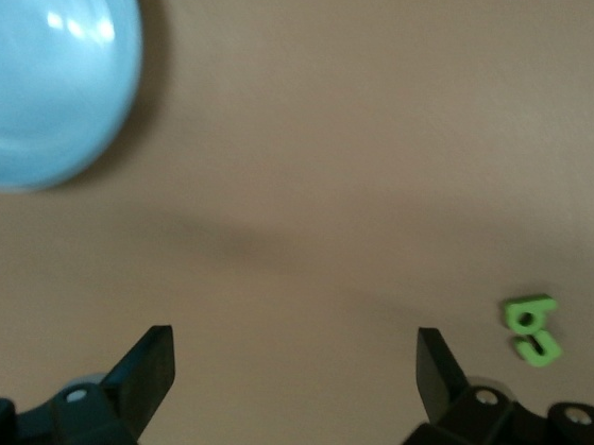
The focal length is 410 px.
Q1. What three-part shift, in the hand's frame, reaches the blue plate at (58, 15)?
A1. In the tool frame, the blue plate at (58, 15) is offset from the fingertips by 0.164 m left, 0.171 m up and 0.122 m forward.

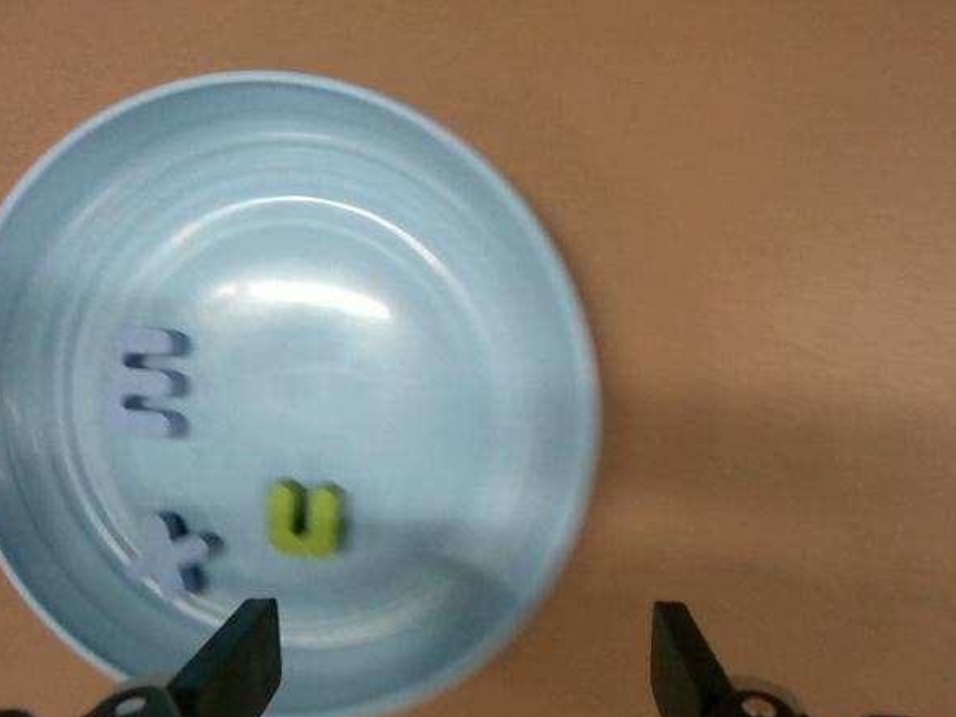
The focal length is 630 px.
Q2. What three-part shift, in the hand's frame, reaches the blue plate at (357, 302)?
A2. In the tool frame, the blue plate at (357, 302) is offset from the fingertips by 0.039 m left, 0.090 m up and 0.052 m forward.

